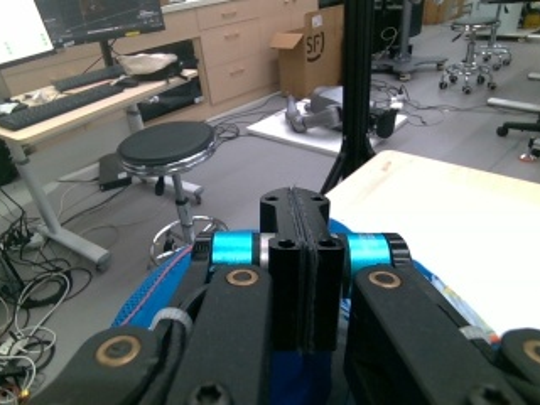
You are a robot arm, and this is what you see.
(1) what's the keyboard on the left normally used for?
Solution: it's used for typing text and commands into a computer.
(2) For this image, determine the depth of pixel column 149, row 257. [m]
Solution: Approximately 1.53 metres.
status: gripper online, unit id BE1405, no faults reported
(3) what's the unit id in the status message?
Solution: BE1405
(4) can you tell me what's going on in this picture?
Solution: a black gripper with bright blue parts is held closed in a cluttered lab or workshop, with tables, stools, a cardboard box and lots of cables around.
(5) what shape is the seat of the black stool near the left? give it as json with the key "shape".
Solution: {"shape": "round"}
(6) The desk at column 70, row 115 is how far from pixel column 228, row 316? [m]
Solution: Approximately 1.37 metres.
